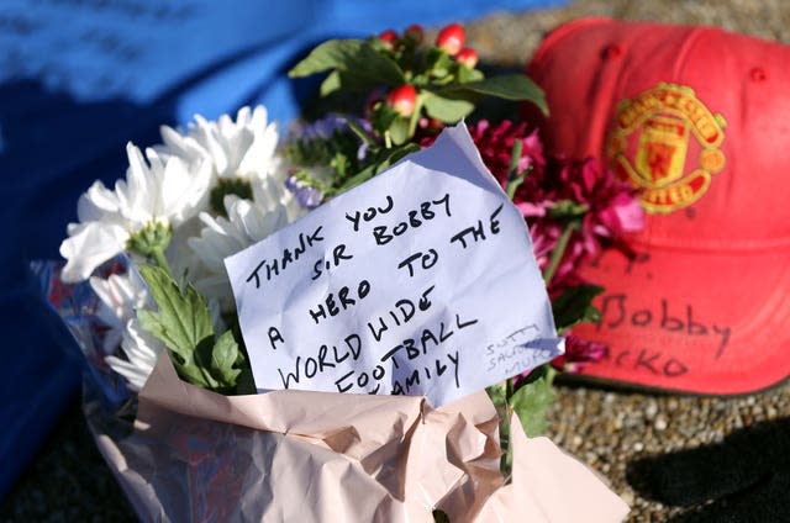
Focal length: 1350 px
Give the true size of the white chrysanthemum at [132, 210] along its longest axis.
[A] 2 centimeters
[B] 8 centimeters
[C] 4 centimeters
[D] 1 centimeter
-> B
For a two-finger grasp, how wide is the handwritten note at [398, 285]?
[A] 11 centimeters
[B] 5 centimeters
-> A
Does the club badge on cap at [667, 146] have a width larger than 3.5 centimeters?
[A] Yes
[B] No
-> A
